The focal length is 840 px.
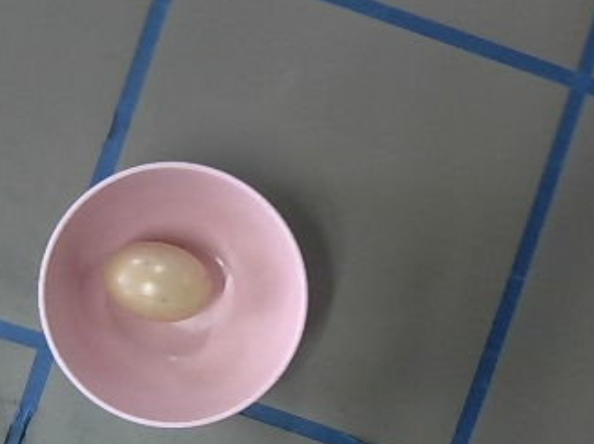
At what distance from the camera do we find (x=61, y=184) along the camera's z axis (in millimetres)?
487

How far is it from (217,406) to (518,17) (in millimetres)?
278

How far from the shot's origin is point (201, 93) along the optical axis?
1.610ft

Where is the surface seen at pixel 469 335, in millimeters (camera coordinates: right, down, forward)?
(99, 66, 480)

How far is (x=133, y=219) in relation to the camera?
0.461 meters

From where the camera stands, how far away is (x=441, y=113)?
0.490 m

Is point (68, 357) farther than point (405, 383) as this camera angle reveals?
No

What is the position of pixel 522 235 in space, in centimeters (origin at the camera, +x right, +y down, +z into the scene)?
(13.0, 0.8, 48.4)

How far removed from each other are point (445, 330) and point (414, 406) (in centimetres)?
4.8

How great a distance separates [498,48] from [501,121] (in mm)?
42

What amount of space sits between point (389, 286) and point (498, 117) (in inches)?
4.55

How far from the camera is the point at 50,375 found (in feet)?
1.574

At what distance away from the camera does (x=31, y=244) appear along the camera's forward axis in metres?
0.485

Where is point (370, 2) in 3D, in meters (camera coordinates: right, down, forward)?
(0.042, -0.124, 0.494)

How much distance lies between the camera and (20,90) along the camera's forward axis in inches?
19.32

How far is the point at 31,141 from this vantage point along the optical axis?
0.489 metres

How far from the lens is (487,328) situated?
1.577ft

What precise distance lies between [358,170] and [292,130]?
4.4cm

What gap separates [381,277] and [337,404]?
0.078 meters

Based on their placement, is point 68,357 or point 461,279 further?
point 461,279

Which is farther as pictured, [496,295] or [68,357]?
[496,295]
